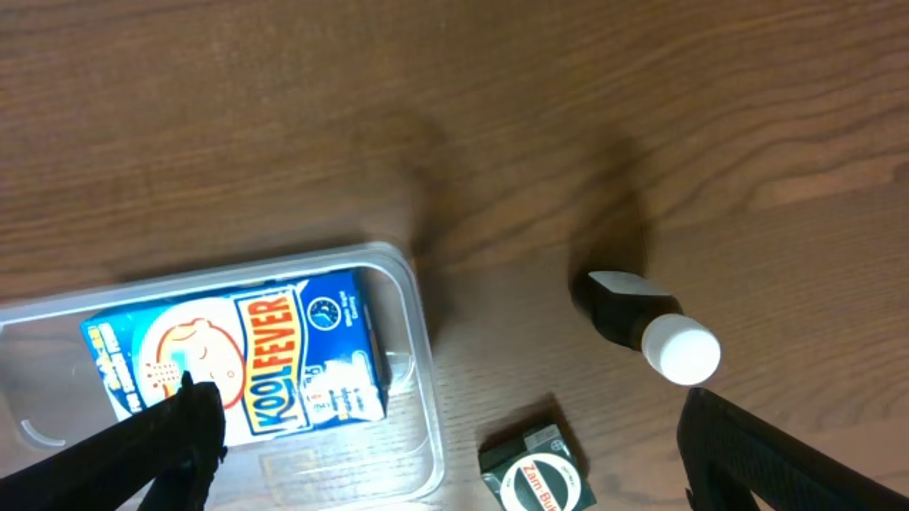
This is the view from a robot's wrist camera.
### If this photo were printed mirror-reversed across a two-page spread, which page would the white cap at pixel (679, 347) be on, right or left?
left

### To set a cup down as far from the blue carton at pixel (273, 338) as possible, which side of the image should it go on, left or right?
right

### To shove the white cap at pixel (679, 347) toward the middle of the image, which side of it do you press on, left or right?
right

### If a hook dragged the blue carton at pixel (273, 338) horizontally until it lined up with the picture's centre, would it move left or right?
right

